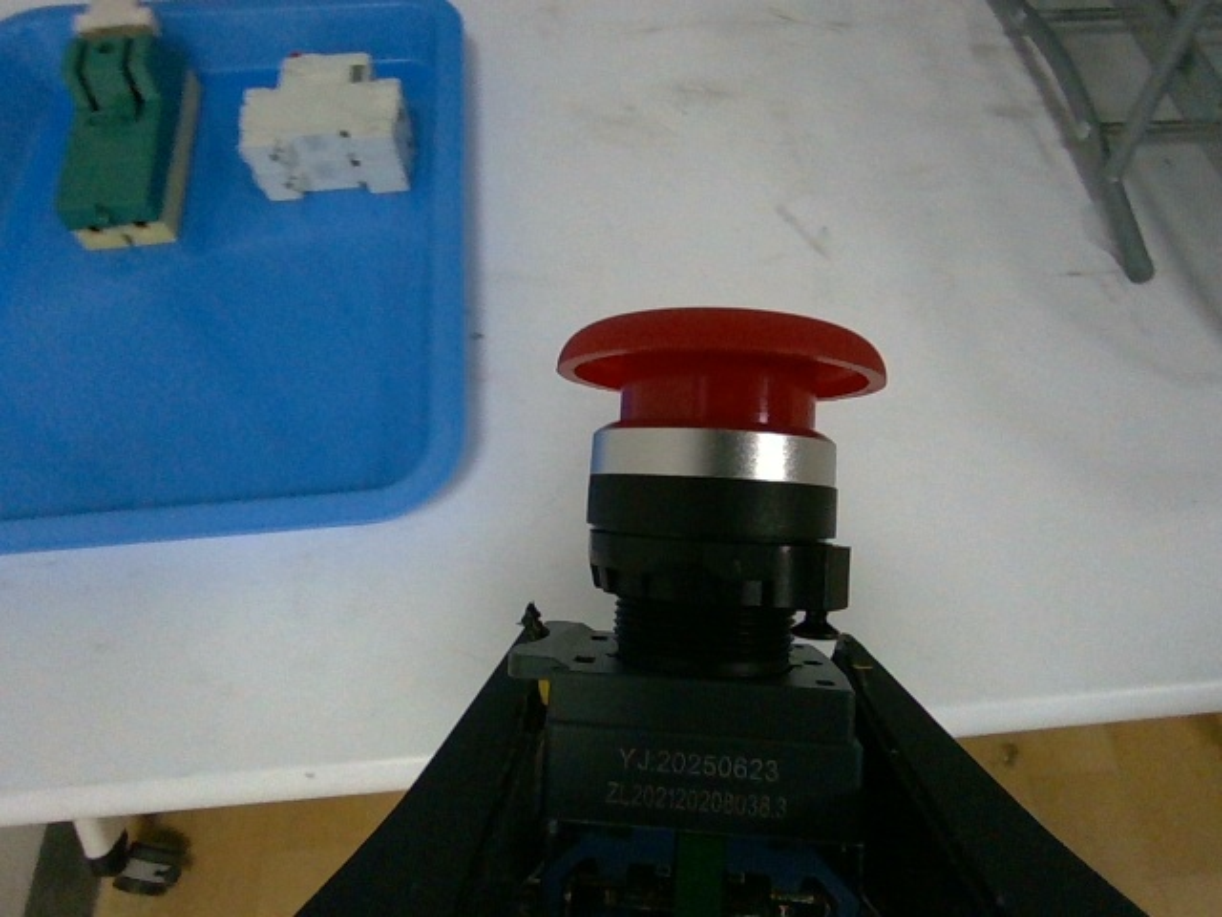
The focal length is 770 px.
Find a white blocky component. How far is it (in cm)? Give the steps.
Location: (327, 134)
Opposite edges: (240, 131), (405, 119)
Size in the image = √((405 − 240)² + (131 − 119)²) = 165 px
Physical size ≈ 8.0 cm
Depth = focal length × physical size / size in the image = 770 × 8.0 / 165 = 37.3 cm
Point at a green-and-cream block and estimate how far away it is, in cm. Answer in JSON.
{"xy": [125, 134], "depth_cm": 37.2}
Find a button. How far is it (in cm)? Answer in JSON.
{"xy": [716, 480], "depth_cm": 7.7}
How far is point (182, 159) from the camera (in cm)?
39.2
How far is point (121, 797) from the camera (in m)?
0.27
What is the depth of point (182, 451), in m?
0.33
